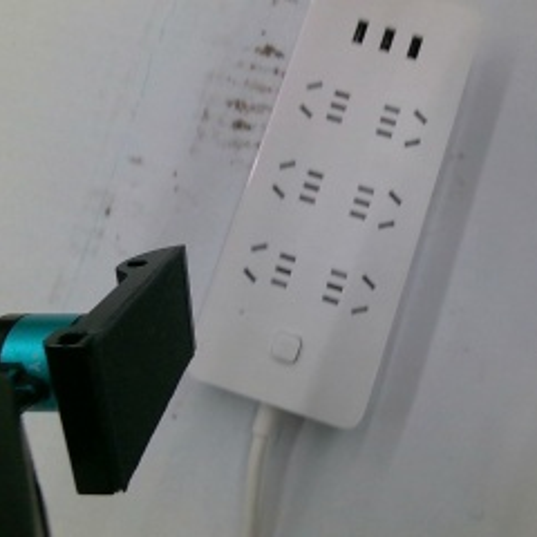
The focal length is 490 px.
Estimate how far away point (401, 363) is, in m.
0.25
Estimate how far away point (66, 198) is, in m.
0.26
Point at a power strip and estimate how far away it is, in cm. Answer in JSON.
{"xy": [300, 307], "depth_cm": 22.5}
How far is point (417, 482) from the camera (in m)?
0.24
